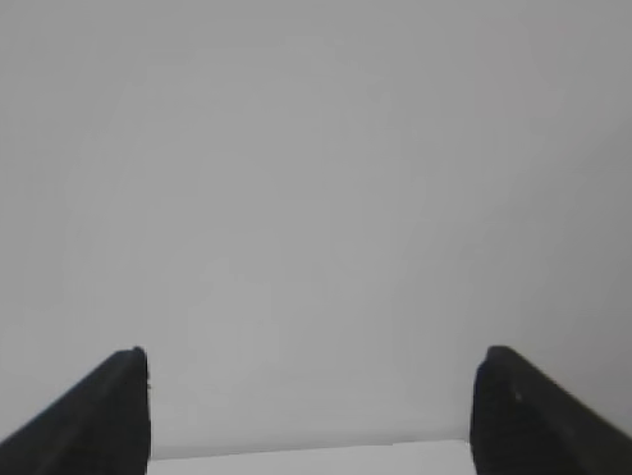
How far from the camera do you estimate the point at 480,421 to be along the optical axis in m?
0.117

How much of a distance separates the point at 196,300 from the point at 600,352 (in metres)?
0.460

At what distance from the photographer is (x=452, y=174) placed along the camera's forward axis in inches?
25.32

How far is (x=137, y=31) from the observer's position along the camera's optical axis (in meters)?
0.578

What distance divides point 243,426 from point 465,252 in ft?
1.059

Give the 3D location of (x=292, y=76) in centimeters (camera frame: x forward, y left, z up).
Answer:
(60.2, 2.3, 15.4)

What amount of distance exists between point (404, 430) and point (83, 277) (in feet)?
1.332

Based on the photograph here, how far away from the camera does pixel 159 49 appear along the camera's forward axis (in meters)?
0.585

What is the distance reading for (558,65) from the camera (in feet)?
1.999

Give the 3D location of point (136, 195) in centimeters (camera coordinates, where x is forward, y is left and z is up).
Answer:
(62.6, 17.9, 4.2)

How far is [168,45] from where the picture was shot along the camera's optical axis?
58.5 cm

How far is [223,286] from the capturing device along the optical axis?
66.6cm

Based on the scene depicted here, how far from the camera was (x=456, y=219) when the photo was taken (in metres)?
0.659

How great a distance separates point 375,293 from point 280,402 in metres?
0.171

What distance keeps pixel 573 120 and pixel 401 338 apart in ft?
0.951

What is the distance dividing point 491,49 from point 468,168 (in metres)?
0.116

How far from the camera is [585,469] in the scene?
78mm

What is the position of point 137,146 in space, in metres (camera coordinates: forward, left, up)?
(0.611, 0.173, 0.088)
